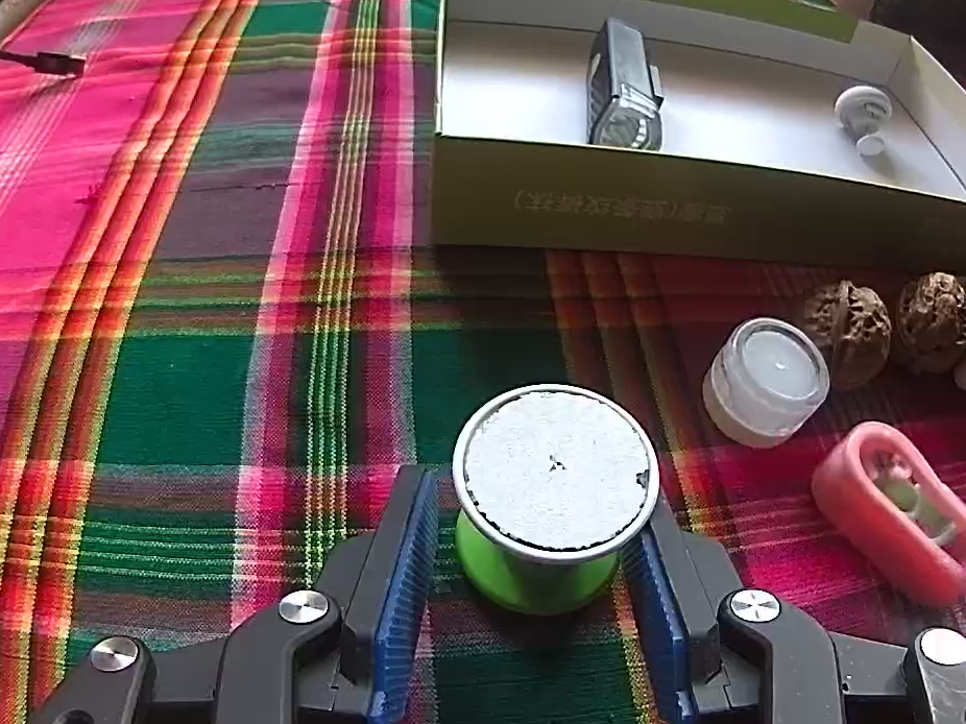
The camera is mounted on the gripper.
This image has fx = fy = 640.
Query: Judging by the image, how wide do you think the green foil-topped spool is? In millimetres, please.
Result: 31 millimeters
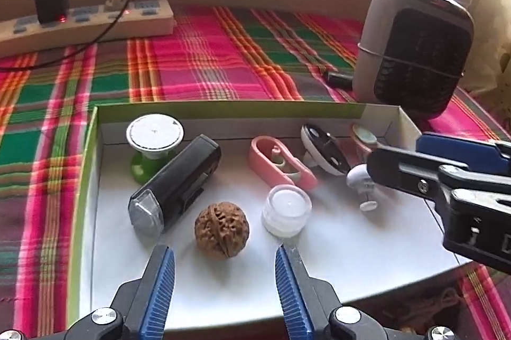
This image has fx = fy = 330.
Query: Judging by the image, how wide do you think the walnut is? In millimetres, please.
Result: 28 millimeters
